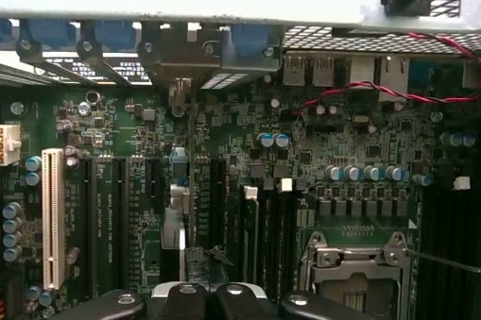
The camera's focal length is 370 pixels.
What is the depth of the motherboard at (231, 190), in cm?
24.1
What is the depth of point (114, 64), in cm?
14.4
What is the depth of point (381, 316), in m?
0.250
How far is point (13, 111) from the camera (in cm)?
23.0
